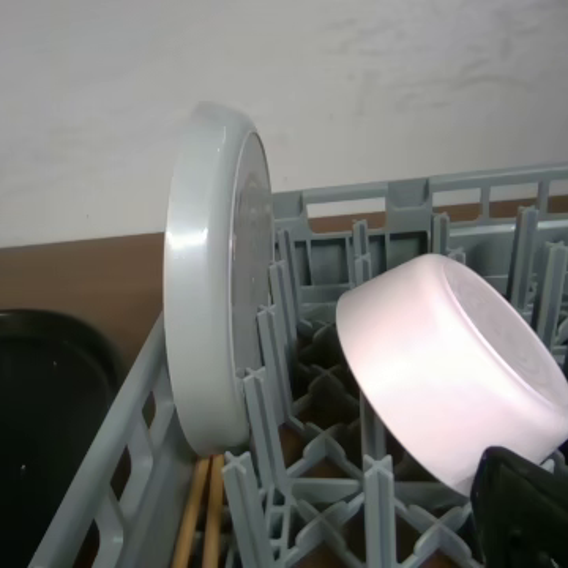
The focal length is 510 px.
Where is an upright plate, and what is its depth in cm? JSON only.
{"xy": [216, 269], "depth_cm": 21.2}
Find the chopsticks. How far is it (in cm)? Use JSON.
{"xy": [193, 507], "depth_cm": 26.9}
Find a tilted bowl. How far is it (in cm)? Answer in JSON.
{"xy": [453, 371], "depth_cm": 20.6}
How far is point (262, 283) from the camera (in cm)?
30.9
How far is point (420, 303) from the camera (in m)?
0.226
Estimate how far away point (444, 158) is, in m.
0.571
